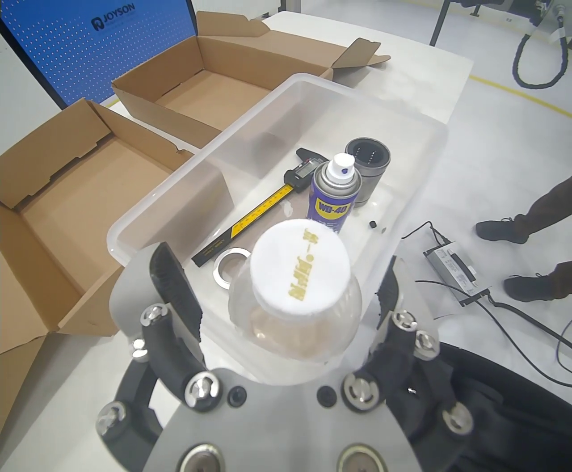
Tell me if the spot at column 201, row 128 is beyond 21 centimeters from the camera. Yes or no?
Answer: Yes.
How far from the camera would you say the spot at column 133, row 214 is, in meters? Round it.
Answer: ~0.17 meters.
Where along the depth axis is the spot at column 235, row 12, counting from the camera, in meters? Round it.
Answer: ~2.18 meters.
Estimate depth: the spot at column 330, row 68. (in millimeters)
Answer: ~334 millimeters.
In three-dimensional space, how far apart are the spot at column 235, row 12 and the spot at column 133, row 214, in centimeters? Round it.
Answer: ~324 centimeters.
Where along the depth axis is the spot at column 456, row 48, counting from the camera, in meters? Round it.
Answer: ~2.06 meters.
